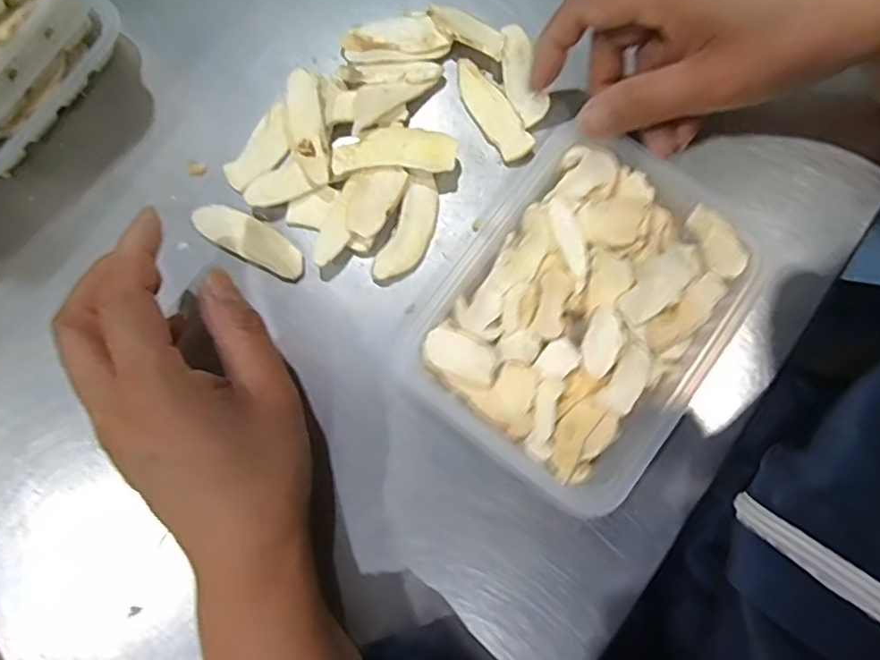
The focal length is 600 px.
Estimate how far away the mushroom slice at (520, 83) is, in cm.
32.5
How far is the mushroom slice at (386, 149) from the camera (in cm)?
31.3
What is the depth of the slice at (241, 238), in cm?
31.6
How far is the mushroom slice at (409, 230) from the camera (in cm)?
31.3
